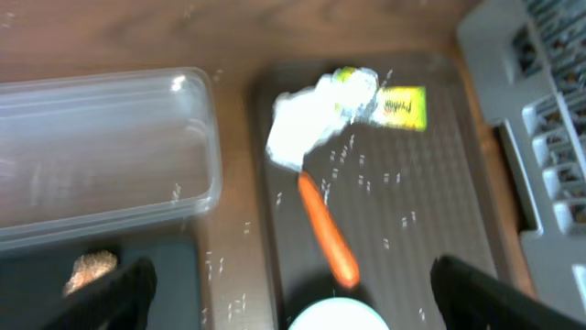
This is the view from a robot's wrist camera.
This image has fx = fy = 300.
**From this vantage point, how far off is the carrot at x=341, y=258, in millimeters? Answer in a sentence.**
The carrot at x=341, y=258 sits 333 mm from the camera.

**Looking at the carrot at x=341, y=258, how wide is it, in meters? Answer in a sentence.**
From the image, the width of the carrot at x=341, y=258 is estimated at 0.027 m.

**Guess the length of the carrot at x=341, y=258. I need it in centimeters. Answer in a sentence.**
The length of the carrot at x=341, y=258 is about 14.2 cm.

